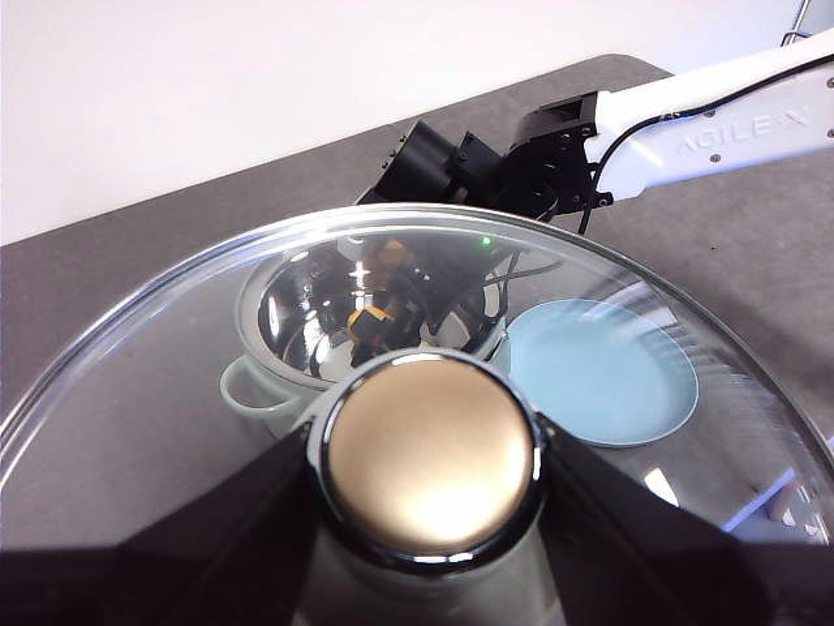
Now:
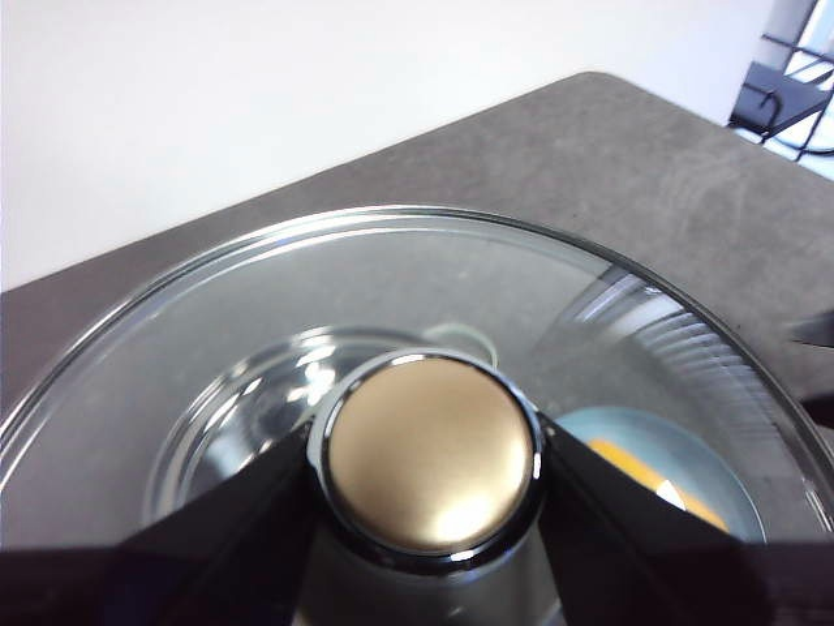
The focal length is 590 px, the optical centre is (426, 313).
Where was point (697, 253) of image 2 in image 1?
[688, 198]
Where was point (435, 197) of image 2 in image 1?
hidden
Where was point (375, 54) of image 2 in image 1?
[415, 31]
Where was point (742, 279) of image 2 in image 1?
[725, 218]
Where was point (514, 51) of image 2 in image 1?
[538, 33]
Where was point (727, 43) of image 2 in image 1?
[749, 34]
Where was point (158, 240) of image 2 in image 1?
[231, 183]
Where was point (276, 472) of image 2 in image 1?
on the gripper
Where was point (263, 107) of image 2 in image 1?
[320, 73]
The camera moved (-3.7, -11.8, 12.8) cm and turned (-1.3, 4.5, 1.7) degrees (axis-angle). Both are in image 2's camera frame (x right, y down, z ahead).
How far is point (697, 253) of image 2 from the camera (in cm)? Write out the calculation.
Match in image 1: (688, 198)
Lens distortion: small
Corrected for the turn = (688, 198) rotated by (1.3, -4.5, -1.7) degrees = (632, 181)
Shift in y = 181 − 253 = -72 px
Pixels from centre = 181 − 313 = -132 px
Depth = (focal length × move down − pixels from centre × move ahead) ÷ shift = (590 × (-11.8) − (-132) × 12.8) ÷ (-72) = (-6962 − (-1689.6)) ÷ (-72) = -5272.4 ÷ (-72) = 73.2 cm
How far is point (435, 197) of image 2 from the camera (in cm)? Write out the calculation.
Match in image 1: hidden, so can't triangulate
Estimated depth ≈ 81.8 cm
